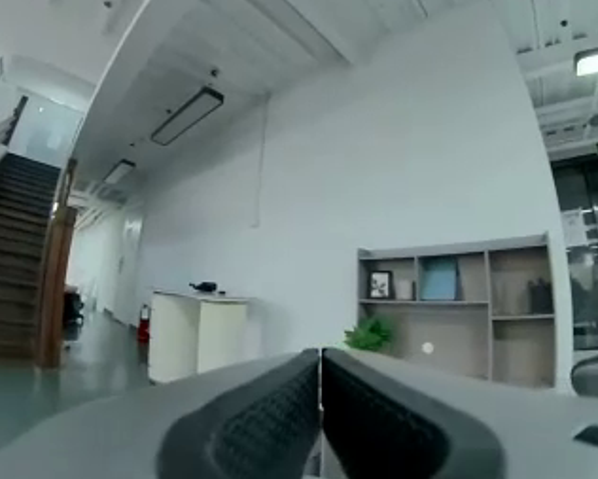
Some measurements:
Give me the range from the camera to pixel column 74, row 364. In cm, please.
201.3 centimeters.
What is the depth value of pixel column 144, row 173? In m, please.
4.288 meters.
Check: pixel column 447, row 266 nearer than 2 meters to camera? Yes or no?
Yes.
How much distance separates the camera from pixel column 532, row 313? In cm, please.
89.7 centimeters.
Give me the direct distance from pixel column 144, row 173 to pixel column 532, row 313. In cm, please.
499.8 centimeters.
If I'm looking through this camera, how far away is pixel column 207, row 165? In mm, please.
2961 millimeters.
